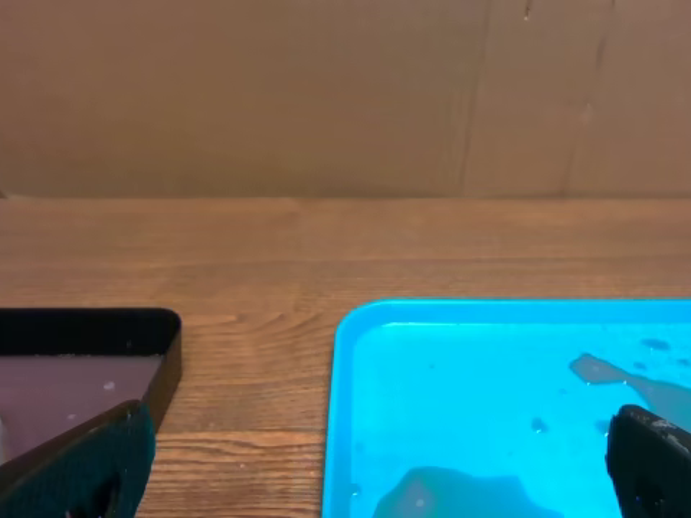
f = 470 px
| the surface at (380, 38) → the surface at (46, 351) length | 437 millimeters |
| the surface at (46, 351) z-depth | 354 millimeters |
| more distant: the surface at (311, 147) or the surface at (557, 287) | The surface at (311, 147) |
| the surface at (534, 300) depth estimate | 414 millimeters |
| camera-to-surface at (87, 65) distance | 557 millimeters |
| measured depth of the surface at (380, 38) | 519 millimeters |
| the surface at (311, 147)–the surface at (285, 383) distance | 344 millimeters |
